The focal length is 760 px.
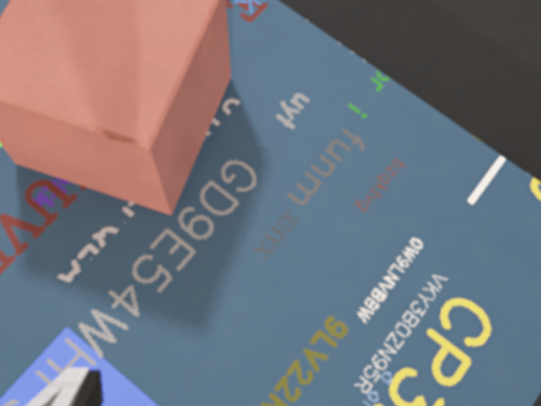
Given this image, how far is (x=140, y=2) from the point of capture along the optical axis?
19.2 centimetres

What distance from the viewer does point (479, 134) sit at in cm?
26.4

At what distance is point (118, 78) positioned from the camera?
18.4 centimetres

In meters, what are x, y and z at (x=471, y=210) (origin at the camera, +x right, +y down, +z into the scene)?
(0.060, 0.002, 0.225)

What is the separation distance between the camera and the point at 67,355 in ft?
0.690

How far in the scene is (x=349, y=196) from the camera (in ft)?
0.743

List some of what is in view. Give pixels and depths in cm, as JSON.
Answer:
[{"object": "book", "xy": [216, 321], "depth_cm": 21.4}, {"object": "block", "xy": [104, 72], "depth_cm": 18.5}]

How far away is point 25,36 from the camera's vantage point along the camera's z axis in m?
0.188

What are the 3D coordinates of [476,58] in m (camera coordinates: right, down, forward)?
(0.077, -0.054, 0.275)

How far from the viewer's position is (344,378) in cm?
20.9

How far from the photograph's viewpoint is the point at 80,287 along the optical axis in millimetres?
217
